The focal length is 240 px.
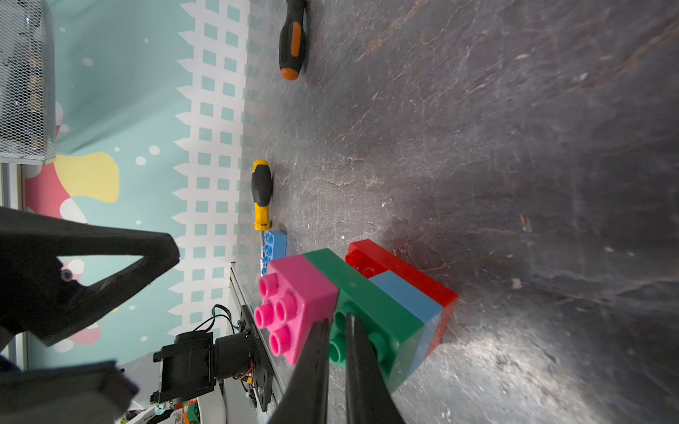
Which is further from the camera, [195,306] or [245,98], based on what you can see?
[195,306]

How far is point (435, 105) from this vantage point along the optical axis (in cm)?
14.0

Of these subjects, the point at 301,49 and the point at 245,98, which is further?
the point at 245,98

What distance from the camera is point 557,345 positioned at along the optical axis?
9.1 cm

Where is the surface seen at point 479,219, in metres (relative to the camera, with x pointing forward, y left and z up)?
(0.117, -0.071, -0.007)

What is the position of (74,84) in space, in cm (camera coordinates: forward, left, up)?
(49.3, 54.3, 23.4)

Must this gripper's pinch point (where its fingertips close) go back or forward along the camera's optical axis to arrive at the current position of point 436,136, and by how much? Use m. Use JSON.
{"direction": "forward", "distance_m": 0.043}

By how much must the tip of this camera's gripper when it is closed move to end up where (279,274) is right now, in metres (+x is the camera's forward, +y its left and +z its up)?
(0.006, 0.024, 0.023)

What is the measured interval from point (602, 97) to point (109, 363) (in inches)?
7.47

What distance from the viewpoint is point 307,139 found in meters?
0.286

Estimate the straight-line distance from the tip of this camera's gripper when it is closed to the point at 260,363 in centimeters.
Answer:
37.6

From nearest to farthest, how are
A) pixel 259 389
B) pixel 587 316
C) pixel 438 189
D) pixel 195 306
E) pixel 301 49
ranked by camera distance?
pixel 587 316 < pixel 438 189 < pixel 301 49 < pixel 259 389 < pixel 195 306

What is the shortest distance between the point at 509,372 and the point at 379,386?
8.0cm

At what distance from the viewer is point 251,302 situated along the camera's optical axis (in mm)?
500

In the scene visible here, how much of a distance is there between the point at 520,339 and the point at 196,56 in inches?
30.12

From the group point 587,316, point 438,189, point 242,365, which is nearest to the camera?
point 587,316

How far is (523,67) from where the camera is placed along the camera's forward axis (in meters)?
0.104

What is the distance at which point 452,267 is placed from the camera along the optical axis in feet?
0.419

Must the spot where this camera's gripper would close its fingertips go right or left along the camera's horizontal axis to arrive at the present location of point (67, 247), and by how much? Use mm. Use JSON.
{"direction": "left", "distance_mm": 134}

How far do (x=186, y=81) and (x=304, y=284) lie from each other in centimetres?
68.8

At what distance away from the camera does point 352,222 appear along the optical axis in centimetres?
20.5

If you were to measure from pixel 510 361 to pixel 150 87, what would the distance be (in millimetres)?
754

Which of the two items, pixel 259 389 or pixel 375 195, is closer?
pixel 375 195

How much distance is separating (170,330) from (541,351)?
82.4 centimetres

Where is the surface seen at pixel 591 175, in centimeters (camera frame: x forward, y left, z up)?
(8.5, -9.3, 1.0)

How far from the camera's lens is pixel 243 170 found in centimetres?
60.8

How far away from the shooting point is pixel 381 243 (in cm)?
17.5
